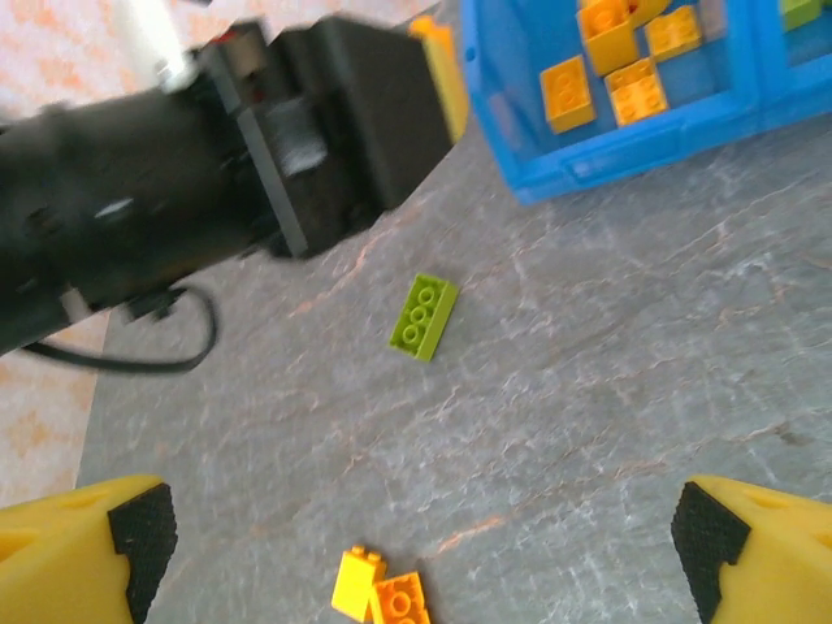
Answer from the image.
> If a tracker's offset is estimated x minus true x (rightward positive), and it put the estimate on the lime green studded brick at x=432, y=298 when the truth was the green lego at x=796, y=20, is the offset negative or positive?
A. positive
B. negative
B
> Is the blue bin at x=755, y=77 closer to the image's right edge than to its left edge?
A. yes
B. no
A
